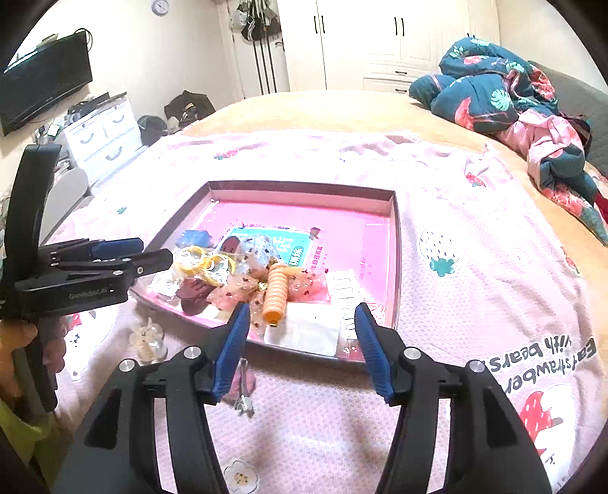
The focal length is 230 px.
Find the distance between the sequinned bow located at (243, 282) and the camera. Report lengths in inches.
8.6
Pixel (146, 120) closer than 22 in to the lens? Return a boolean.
False
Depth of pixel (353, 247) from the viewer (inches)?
10.9
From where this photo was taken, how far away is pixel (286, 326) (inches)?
7.1
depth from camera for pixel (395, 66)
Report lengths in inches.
65.1
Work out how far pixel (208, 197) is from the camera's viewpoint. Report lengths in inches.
14.7
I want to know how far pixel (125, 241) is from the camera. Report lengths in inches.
7.5
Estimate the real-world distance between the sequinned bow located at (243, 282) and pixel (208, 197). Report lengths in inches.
8.8
